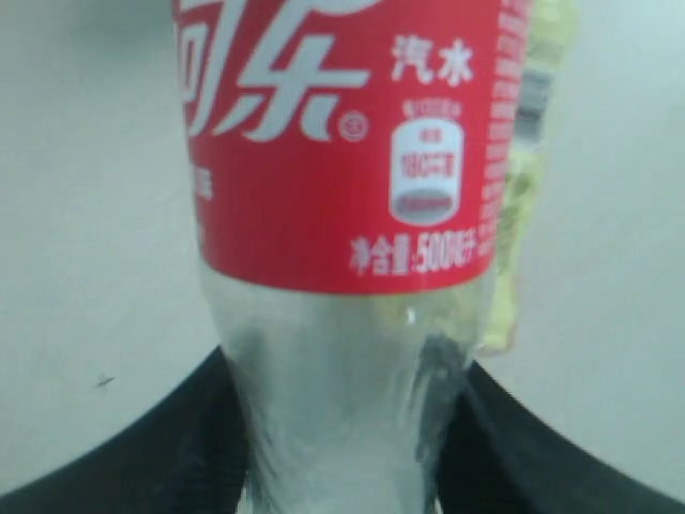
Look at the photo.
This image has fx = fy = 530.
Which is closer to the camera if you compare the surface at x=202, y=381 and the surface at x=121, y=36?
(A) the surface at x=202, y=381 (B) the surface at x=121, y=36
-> A
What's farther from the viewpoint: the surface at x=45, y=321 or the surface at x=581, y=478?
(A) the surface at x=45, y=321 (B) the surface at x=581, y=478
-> A
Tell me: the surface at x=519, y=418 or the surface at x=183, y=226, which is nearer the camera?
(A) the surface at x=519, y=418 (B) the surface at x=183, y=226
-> A
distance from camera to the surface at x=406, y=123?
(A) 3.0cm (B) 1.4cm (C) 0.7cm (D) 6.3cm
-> D
